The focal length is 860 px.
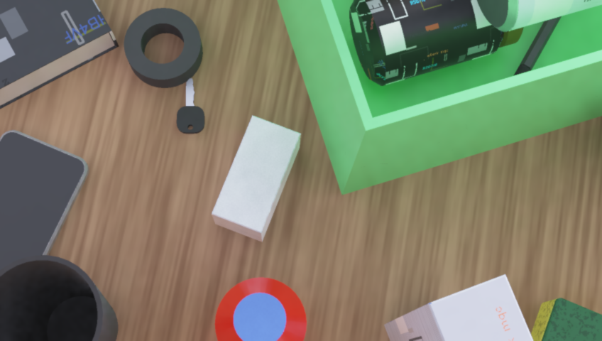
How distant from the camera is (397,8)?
591 mm

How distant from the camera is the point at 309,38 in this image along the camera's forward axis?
565 mm

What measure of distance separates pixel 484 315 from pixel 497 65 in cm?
27.7

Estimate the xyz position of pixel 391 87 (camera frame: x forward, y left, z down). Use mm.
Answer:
(649, -69, -63)

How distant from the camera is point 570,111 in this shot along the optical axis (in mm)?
594

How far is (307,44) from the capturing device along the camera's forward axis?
579mm

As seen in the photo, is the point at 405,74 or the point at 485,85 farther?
the point at 405,74

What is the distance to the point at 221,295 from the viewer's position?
611mm

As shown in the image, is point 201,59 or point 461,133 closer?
point 461,133

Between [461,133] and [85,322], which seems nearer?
[461,133]

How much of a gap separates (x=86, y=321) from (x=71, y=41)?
201 mm

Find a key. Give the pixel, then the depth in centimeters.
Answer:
(190, 113), 63.8 centimeters

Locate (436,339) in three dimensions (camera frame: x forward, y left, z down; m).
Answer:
(0.445, -0.070, 0.088)

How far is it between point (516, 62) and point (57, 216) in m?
0.361

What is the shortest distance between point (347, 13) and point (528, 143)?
0.170 m

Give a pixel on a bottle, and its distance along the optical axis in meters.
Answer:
(260, 312), 0.487 meters

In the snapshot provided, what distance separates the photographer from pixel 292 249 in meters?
0.620

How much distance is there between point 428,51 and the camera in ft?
1.961

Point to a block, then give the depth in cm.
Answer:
(256, 178), 59.0 cm

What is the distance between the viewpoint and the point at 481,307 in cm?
43.3
